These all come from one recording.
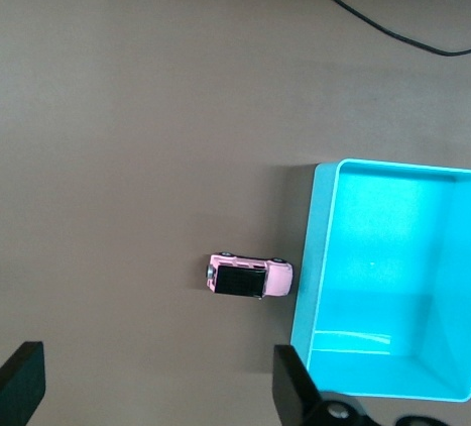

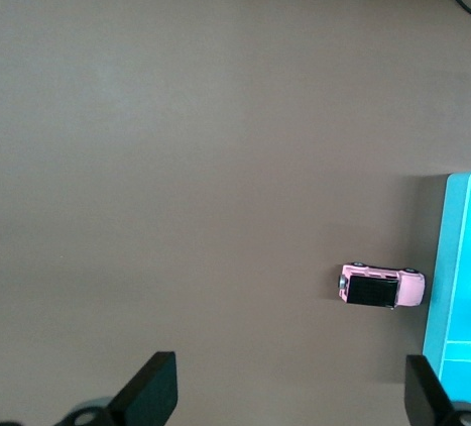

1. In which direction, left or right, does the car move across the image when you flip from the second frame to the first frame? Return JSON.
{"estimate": "left"}
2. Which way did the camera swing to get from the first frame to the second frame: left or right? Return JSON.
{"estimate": "left"}
